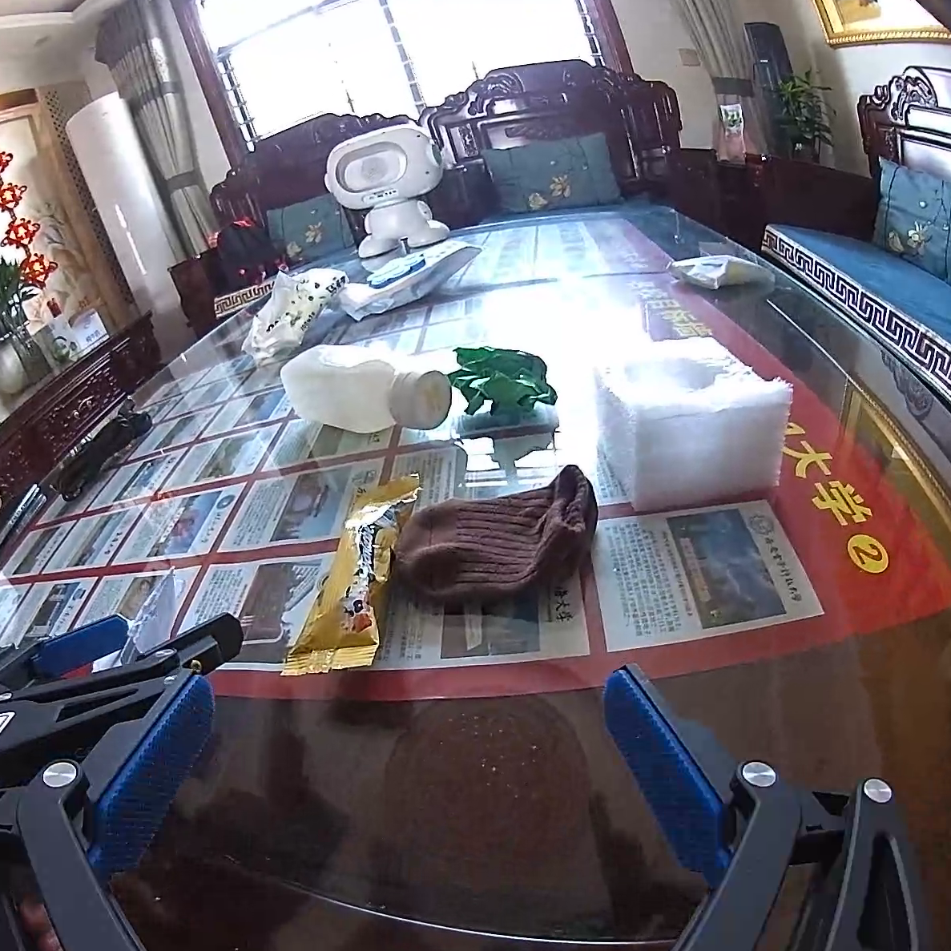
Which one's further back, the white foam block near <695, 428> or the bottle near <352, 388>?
The bottle

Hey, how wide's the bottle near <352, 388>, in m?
0.056 meters

